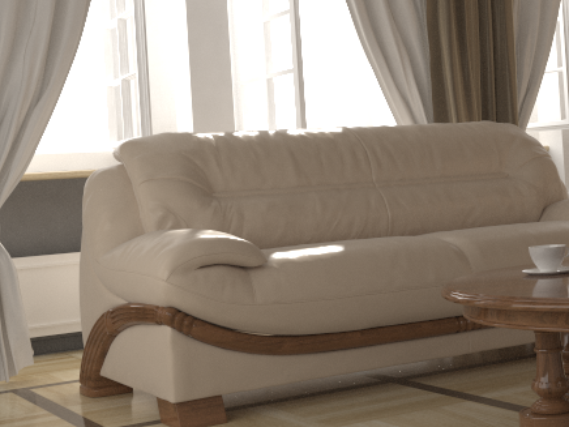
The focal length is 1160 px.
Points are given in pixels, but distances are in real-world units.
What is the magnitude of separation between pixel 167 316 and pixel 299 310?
401mm

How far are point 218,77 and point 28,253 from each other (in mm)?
1146

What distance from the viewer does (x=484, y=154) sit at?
462 centimetres

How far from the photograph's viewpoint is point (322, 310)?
357cm

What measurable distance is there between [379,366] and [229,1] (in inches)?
107

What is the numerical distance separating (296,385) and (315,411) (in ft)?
1.55

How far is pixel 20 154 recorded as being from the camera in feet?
15.0

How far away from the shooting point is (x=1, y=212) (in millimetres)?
5286

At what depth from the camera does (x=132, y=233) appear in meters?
4.00

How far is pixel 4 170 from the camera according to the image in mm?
4622

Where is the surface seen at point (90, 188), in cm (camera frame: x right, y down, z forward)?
(-67, -9, 420)

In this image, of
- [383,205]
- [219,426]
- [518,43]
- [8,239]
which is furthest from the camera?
[518,43]

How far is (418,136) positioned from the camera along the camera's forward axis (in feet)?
15.0

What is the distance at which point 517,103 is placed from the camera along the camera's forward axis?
5471mm

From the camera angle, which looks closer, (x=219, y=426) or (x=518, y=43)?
(x=219, y=426)

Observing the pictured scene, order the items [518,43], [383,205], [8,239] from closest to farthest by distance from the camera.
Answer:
[383,205] < [8,239] < [518,43]

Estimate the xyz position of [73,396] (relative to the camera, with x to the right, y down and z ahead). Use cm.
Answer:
(-72, 63, 417)

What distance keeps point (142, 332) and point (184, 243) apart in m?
0.35

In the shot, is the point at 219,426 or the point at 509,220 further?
the point at 509,220

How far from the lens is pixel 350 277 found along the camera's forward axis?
143 inches

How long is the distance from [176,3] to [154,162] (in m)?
1.51

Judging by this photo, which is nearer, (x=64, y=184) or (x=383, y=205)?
(x=383, y=205)

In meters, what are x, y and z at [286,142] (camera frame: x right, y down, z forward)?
(0.01, -0.26, 4.31)
